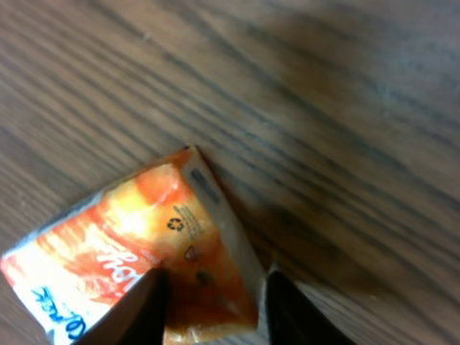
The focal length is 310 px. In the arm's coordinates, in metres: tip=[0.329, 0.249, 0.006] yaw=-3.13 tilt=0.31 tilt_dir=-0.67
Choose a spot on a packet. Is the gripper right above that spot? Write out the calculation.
Packet: at (157, 221)
Going straight down, the gripper lands at: (219, 285)
Error right in the picture ≈ -0.015 m
Error up in the picture ≈ 0.023 m
Picture right, in the arm's axes = (cos(yaw), sin(yaw)) = (cos(-3.13), sin(-3.13)) = (-1.000, -0.012)
Picture up, in the arm's axes = (-sin(yaw), cos(yaw)) = (0.012, -1.000)
Move = error right × picture right + error up × picture up = -0.015 × (-1.000, -0.012) + 0.023 × (0.012, -1.000) = (0.015, -0.023) m
Goal = tip + move = (0.329, 0.249) + (0.015, -0.023) = (0.344, 0.226) m
Length of the move = √(0.015² + (-0.023)²) = 0.027 m
Lined up (within 0.02 m)? 0.027 ≥ 0.02, so no
